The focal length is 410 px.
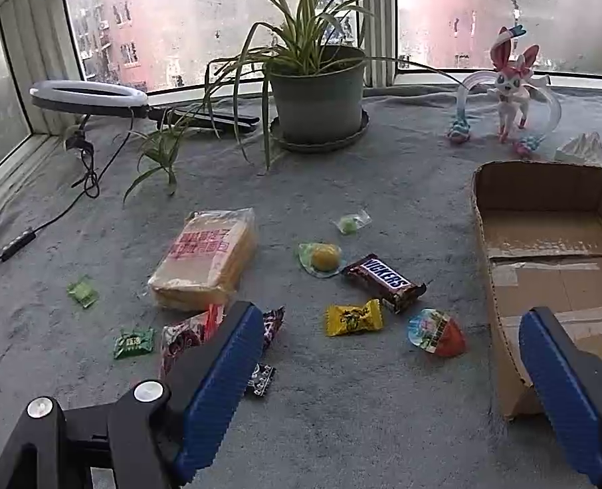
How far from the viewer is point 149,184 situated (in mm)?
576

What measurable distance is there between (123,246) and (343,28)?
1.724 ft

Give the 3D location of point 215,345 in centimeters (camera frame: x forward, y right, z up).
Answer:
(9.9, -2.2, -2.5)

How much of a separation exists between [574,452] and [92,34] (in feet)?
3.191

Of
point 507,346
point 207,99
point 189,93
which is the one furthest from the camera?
point 189,93

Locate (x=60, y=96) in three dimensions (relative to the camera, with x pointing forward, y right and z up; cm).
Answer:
(57.8, -42.5, 23.0)

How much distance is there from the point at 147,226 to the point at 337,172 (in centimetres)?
25.7

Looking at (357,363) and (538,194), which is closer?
(357,363)

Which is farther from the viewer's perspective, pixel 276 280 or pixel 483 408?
pixel 276 280

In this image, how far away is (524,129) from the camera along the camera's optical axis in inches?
21.77

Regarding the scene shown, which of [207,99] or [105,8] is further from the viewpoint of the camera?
[105,8]

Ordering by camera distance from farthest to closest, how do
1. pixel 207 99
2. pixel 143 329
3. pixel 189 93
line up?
pixel 189 93 > pixel 207 99 > pixel 143 329

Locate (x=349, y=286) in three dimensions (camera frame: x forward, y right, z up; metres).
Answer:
(0.382, 0.045, -0.040)

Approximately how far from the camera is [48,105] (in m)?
0.578

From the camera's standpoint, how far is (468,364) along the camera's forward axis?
29.8cm

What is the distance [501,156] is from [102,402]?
1.829 feet

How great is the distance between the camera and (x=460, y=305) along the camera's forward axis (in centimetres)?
34.2

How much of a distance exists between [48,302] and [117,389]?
0.567 ft

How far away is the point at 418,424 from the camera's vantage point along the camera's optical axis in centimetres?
27.1

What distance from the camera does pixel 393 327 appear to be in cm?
33.9

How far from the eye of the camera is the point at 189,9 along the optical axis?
0.676 m

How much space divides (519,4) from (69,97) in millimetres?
818

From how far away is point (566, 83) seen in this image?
64.1 cm
